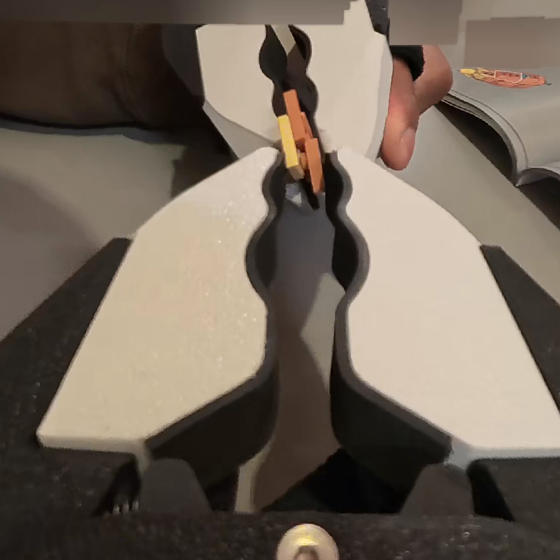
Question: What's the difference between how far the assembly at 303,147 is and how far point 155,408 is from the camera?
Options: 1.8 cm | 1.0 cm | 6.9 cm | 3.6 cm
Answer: 6.9 cm

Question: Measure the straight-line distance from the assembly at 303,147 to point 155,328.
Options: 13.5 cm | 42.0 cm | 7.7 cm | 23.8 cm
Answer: 7.7 cm

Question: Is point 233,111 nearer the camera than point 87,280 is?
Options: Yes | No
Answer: No

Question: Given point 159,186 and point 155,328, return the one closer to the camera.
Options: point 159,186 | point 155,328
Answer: point 155,328

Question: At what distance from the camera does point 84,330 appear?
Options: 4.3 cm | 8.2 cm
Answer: 8.2 cm

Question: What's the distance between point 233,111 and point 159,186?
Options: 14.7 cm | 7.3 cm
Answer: 14.7 cm

